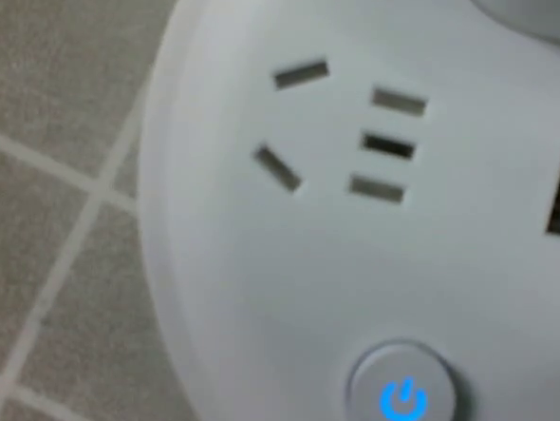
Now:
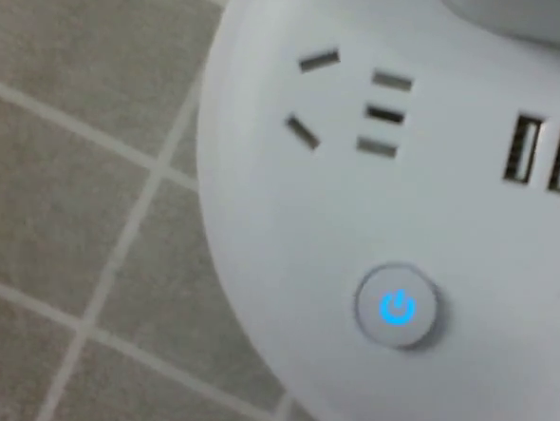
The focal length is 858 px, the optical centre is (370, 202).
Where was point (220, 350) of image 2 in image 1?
[177, 419]
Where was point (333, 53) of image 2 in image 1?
[320, 64]
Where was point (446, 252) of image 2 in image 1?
[466, 327]
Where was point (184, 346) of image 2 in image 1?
[131, 413]
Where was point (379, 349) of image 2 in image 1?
out of view
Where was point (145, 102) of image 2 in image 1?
[80, 106]
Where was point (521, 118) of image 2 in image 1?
out of view
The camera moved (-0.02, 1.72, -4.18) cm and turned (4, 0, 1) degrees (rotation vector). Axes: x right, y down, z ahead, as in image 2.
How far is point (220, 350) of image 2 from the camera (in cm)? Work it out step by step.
Match in image 1: (177, 419)
Lens distortion: small
Without the rotation = (177, 419) rotated by (-4, 0, -1) degrees = (177, 487)
Shift in y = 487 − 350 = 137 px
Pixels from centre = 487 − 202 = 285 px
Depth = (focal length × move down − pixels from centre × move ahead) ÷ shift = (858 × 1.72 − 285 × (-4.18)) ÷ 137 = (1475.76 − (-1191.3)) ÷ 137 = 2667.06 ÷ 137 = 19.5 cm
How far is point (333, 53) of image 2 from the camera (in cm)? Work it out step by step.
Match in image 1: (320, 64)
Lens distortion: small
Without the rotation = (320, 64) rotated by (-4, 0, -1) degrees = (319, 126)
Shift in y = 126 − 53 = 73 px
Pixels from centre = 126 − 202 = -76 px
Depth = (focal length × move down − pixels from centre × move ahead) ÷ shift = (858 × 1.72 − (-76) × (-4.18)) ÷ 73 = (1475.76 − 317.68) ÷ 73 = 1158.08 ÷ 73 = 15.9 cm
